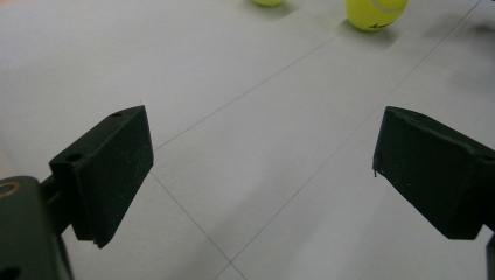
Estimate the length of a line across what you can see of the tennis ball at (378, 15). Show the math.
True span ≈ 5.5 cm
Edge pixels: (348, 15), (399, 15)
Span in the image = 399 - 348 = 51 px
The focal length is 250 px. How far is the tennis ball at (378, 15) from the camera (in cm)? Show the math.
Distance from the camera = focal length × true span / span in the image = 250 × 5.5 / 51 = 27.0 cm
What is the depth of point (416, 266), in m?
0.137
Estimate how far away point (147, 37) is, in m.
0.261
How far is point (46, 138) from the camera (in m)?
0.169
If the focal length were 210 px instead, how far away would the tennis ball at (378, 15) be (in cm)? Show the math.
Distance from the camera = focal length × true span / span in the image = 210 × 5.5 / 51 = 22.6 cm
